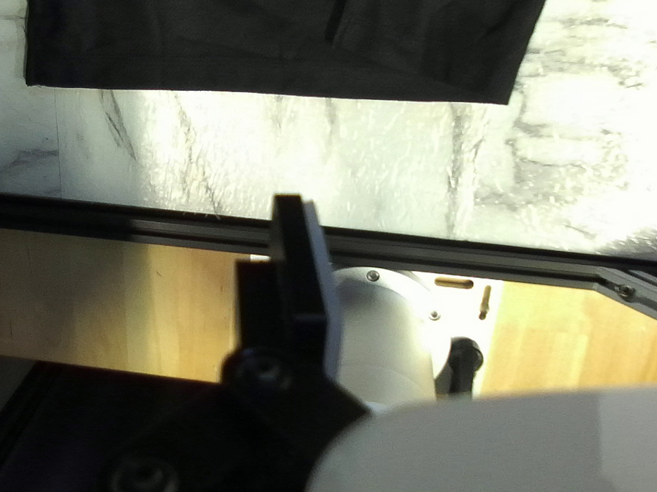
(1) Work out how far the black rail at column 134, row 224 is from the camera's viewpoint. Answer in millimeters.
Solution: 572mm
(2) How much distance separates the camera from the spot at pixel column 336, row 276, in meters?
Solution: 0.59m
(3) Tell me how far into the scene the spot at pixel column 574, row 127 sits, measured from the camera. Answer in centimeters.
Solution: 53cm
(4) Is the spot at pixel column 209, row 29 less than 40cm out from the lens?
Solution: Nope
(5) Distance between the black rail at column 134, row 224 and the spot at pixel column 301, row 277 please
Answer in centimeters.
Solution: 48cm
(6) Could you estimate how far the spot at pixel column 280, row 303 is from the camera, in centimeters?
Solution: 12cm
